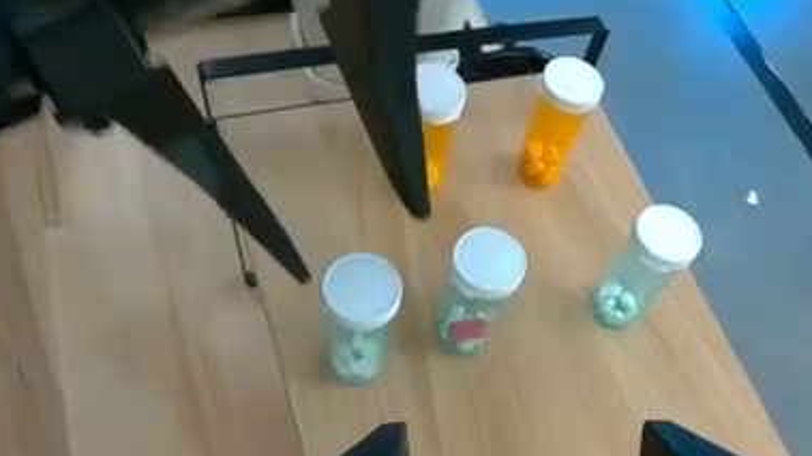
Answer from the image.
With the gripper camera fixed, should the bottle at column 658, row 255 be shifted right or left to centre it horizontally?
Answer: left
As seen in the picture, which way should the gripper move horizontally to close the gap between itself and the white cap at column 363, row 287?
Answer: left
